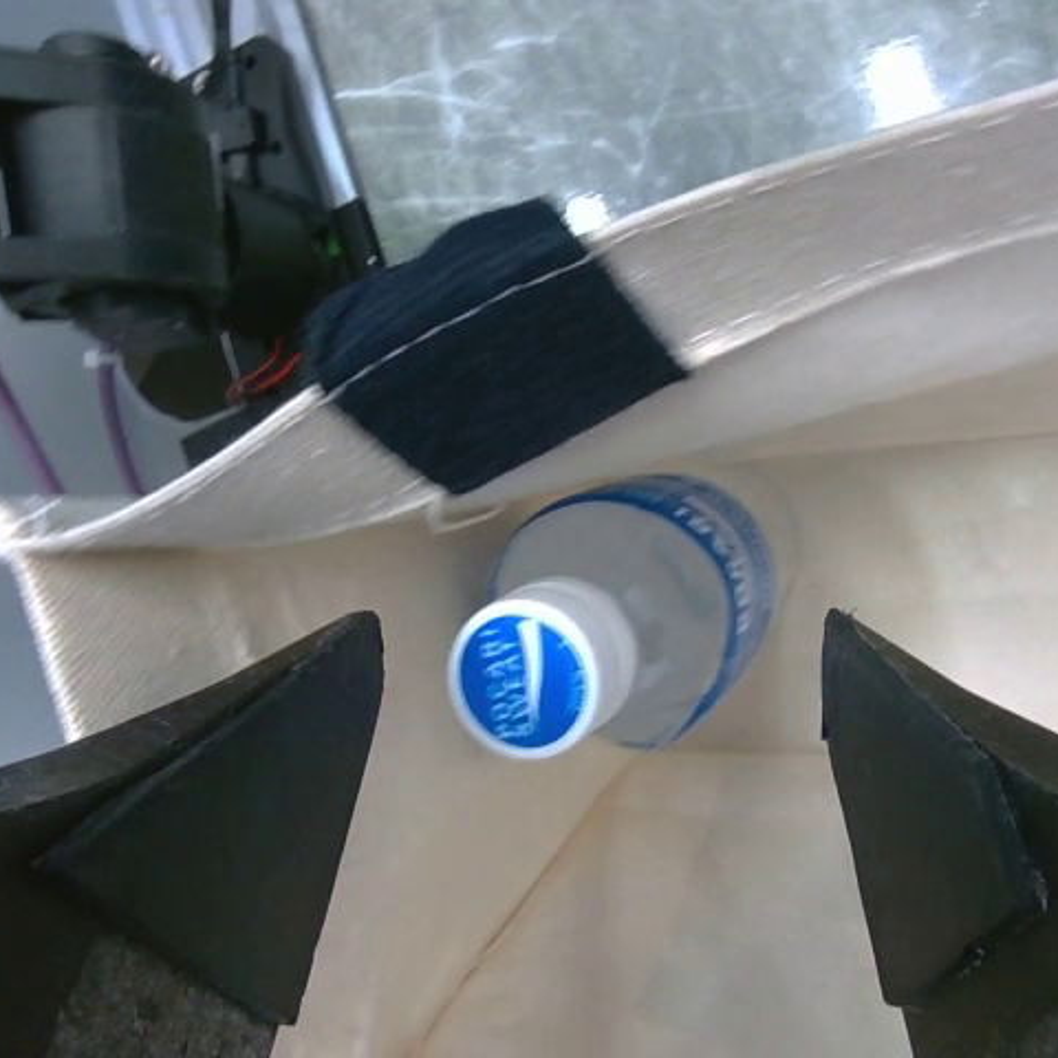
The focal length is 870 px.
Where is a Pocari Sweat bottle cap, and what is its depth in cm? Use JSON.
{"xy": [545, 660], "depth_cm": 15.0}
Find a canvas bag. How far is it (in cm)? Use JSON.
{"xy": [1003, 331], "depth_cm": 12.9}
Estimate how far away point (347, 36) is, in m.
0.380
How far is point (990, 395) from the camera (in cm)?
28.9
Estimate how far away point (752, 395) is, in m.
0.130
